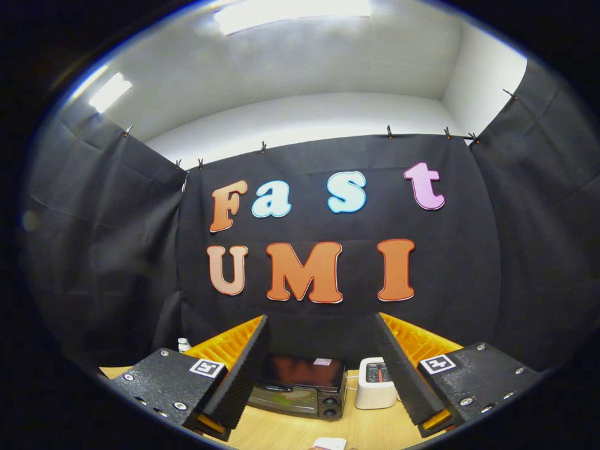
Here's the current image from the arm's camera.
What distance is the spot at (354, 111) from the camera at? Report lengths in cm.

175.7 cm.

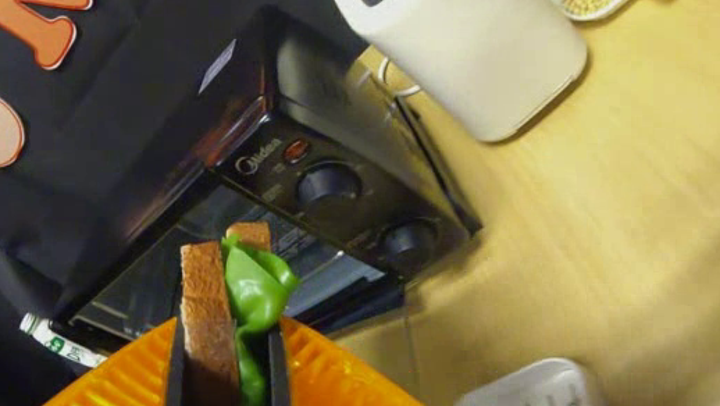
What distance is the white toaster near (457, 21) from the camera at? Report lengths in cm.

25.5 cm.

